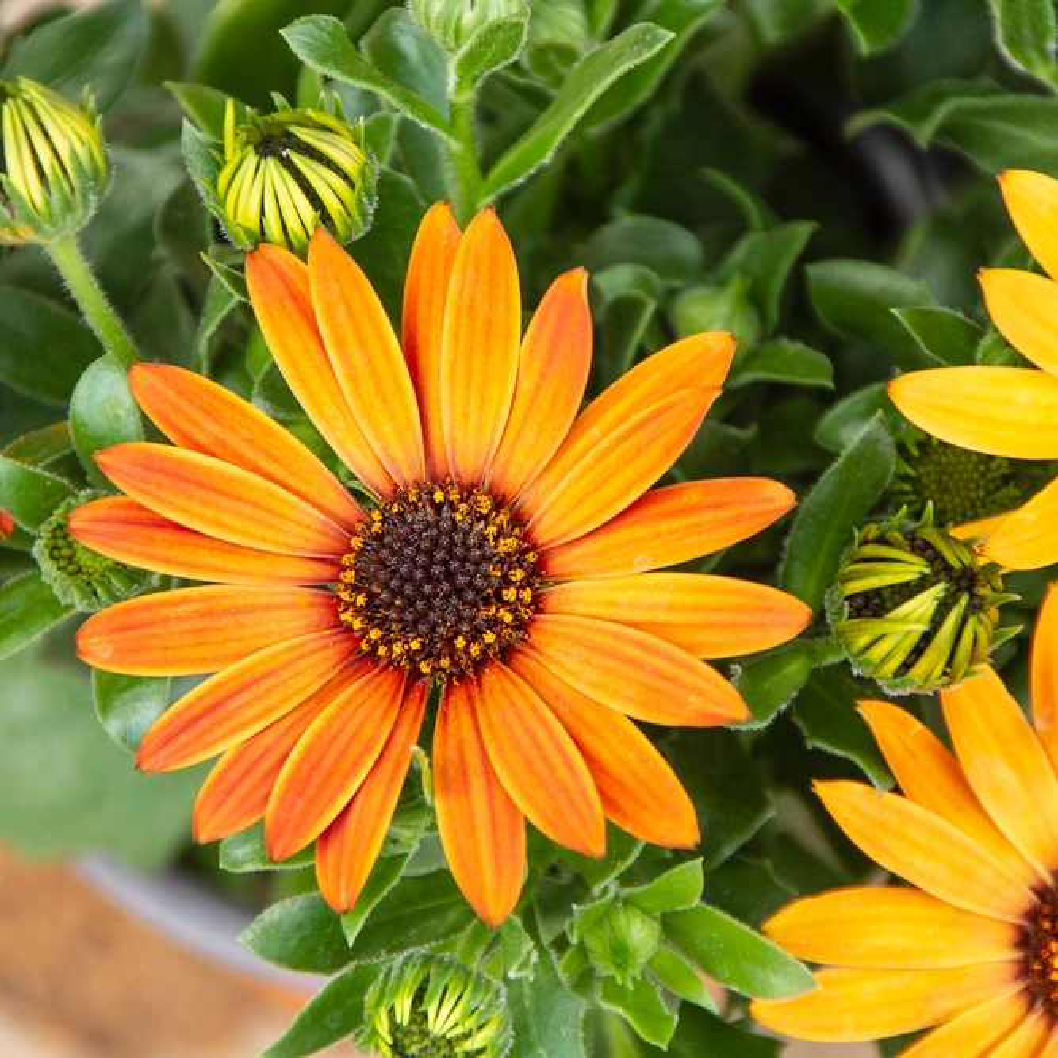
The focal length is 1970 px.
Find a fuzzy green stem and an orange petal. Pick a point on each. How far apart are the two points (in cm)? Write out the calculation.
Fuzzy green stem: at (92, 299), depth: about 18.2 cm
Orange petal: at (479, 348), depth: about 17.0 cm
Gap in the image plane: about 3.7 cm
Depth gap = 18.2 - 17.0 = 1.2 cm
Straight-line distance = sqrt(gap in the image plane^2 + depth gap^2) = sqrt(3.7^2 + 1.2^2) = 3.9 cm
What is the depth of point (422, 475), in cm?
18.7
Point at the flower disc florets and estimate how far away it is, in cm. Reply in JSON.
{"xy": [440, 581], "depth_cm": 19.0}
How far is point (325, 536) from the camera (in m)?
0.18
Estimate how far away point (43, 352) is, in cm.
19.6
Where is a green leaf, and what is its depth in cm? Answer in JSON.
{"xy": [836, 513], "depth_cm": 17.8}
